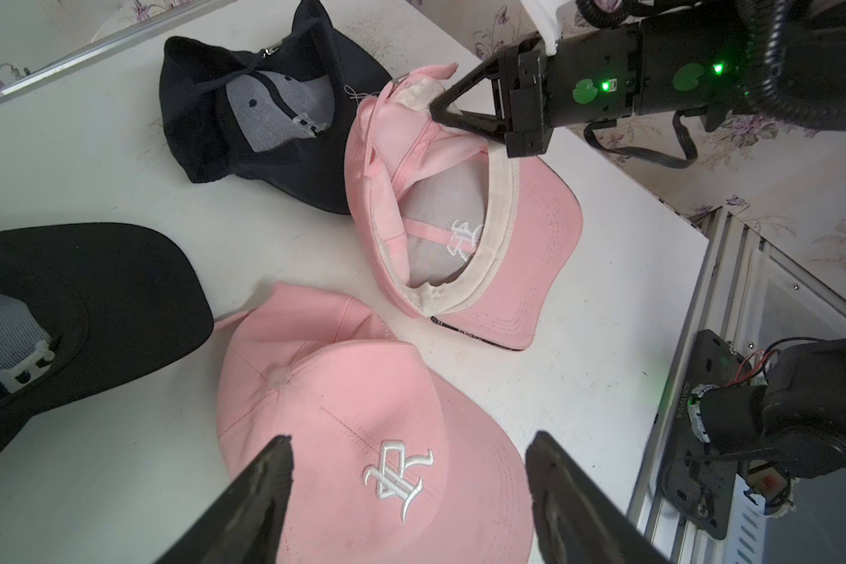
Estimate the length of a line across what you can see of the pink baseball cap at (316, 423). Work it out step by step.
Actual size ≈ 22.5 cm
Edge pixels: (217, 423), (495, 423)
Size in the image = 495 - 217 = 278 px
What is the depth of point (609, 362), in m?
0.377
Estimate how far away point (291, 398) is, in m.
0.218
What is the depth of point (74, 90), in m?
0.356
